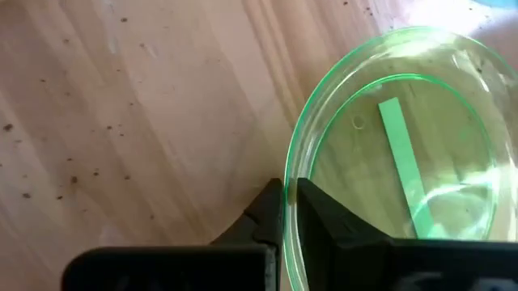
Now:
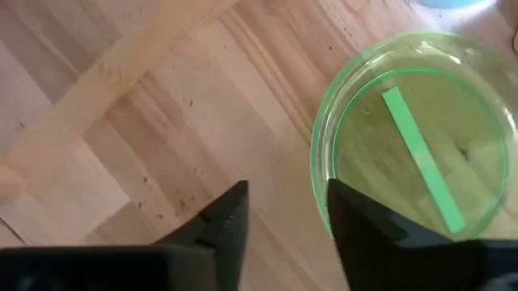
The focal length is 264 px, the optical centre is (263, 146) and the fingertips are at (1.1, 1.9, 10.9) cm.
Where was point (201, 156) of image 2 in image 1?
[126, 109]
